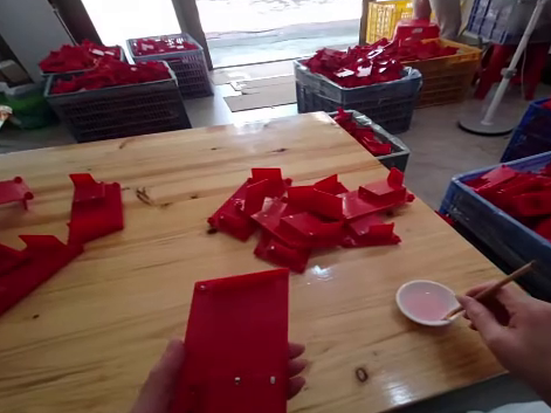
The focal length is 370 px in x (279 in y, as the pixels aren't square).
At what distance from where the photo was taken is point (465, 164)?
67.49 inches

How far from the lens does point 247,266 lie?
1.603ft

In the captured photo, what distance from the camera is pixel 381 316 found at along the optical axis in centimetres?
41.4

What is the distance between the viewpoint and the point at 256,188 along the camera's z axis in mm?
565

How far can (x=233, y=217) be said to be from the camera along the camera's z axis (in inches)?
21.43

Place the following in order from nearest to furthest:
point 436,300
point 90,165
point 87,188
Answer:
point 436,300
point 87,188
point 90,165

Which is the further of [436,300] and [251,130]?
[251,130]

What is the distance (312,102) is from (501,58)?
1.160m

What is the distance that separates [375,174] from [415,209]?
118 mm

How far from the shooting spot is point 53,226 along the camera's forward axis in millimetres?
588

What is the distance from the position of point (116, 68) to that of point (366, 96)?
1336 mm

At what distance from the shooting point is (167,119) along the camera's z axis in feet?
7.339

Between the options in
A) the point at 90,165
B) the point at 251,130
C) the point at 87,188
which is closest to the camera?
the point at 87,188

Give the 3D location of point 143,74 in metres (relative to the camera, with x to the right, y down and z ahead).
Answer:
(-0.691, -0.927, 1.998)

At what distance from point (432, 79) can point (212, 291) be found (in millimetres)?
2284

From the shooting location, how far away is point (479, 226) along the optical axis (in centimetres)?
104.5

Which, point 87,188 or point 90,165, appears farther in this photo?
point 90,165

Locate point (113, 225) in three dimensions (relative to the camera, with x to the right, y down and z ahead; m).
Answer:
(-0.245, 0.038, 0.579)

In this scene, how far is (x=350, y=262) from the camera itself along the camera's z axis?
49.3 cm

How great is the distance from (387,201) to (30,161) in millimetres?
694

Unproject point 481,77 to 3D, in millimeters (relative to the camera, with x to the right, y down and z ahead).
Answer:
(1408, -1167, 2419)

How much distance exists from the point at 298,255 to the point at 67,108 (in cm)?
191.1
